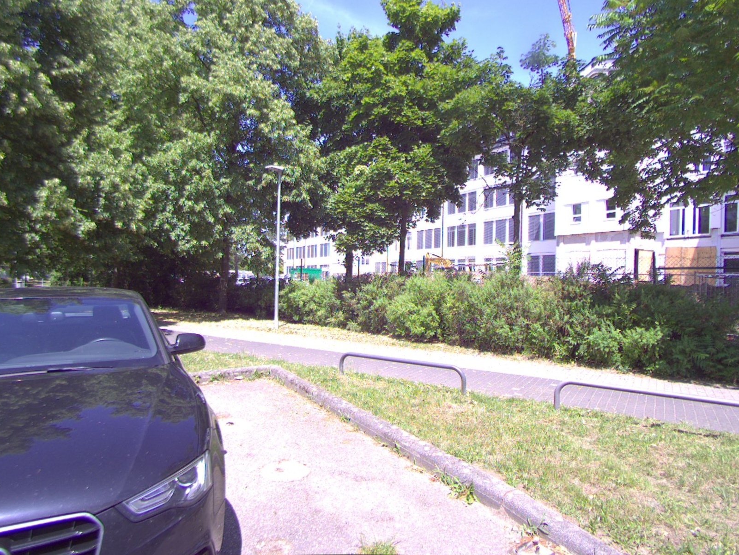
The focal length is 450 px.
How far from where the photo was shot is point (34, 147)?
9625 mm

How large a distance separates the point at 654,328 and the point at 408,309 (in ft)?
17.0

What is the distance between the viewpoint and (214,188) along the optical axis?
14.0 metres

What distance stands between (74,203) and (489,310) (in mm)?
9734

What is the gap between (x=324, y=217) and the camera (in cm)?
1550

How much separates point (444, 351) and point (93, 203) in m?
8.42

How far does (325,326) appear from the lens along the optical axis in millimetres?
13078

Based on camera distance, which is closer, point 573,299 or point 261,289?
point 573,299

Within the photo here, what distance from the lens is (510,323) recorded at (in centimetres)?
974

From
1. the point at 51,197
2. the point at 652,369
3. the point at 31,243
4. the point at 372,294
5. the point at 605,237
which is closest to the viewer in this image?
the point at 652,369

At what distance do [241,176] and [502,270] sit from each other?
9.49 meters

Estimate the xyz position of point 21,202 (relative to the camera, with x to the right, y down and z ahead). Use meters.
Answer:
(-7.30, -1.50, 9.28)

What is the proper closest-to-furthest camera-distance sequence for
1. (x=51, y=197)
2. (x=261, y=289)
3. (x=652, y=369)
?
(x=652, y=369) < (x=51, y=197) < (x=261, y=289)

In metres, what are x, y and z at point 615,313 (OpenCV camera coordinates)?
(4.67, 0.65, 8.80)

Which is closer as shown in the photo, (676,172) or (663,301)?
(663,301)

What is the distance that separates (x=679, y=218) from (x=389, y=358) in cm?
3880

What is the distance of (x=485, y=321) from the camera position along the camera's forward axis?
32.8 feet

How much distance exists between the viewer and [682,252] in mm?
37596

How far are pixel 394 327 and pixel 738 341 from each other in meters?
6.81

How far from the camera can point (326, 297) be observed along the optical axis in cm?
1365

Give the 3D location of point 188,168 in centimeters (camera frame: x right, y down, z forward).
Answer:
(-614, -354, 1523)

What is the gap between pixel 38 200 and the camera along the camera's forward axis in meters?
8.75

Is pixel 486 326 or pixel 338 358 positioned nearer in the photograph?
pixel 338 358
